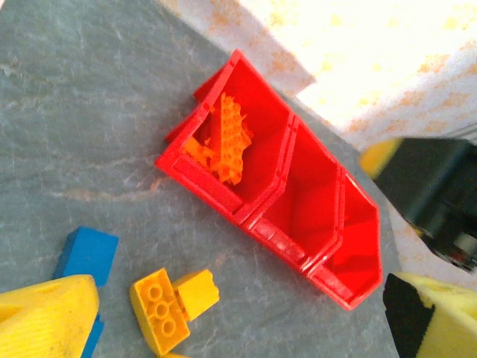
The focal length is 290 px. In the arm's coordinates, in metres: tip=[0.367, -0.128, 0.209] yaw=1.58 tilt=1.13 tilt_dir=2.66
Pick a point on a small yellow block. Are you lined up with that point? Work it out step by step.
Small yellow block: at (196, 290)
Spot straight below the gripper: (57, 312)
Error right in the image ≈ 0.104 m
Error up in the image ≈ 0.021 m
Image right, in the arm's axes = (cos(yaw), sin(yaw)) = (cos(1.58), sin(1.58)) = (-0.009, 1.000)
Image up, in the arm's axes = (-sin(yaw), cos(yaw)) = (-1.000, -0.009)
Move = error right × image right + error up × image up = 0.104 × (-0.009, 1.000) + 0.021 × (-1.000, -0.009) = (-0.022, 0.104) m
Goal = tip + move = (0.367, -0.128) + (-0.022, 0.104) = (0.345, -0.024) m
Distance to move = √((-0.022)² + 0.104²) = 0.106 m
Lined up (within 0.02 m)? 0.106 ≥ 0.02, so no
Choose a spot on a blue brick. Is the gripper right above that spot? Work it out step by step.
Blue brick: at (88, 253)
Spot straight below the gripper: (57, 312)
Error right in the image ≈ 0.003 m
Error up in the image ≈ 0.040 m
Image right, in the arm's axes = (cos(yaw), sin(yaw)) = (cos(1.58), sin(1.58)) = (-0.009, 1.000)
Image up, in the arm's axes = (-sin(yaw), cos(yaw)) = (-1.000, -0.009)
Move = error right × image right + error up × image up = 0.003 × (-0.009, 1.000) + 0.040 × (-1.000, -0.009) = (-0.040, 0.003) m
Goal = tip + move = (0.367, -0.128) + (-0.040, 0.003) = (0.327, -0.125) m
Distance to move = √((-0.040)² + 0.003²) = 0.040 m
Lined up (within 0.02 m)? 0.040 ≥ 0.02, so no
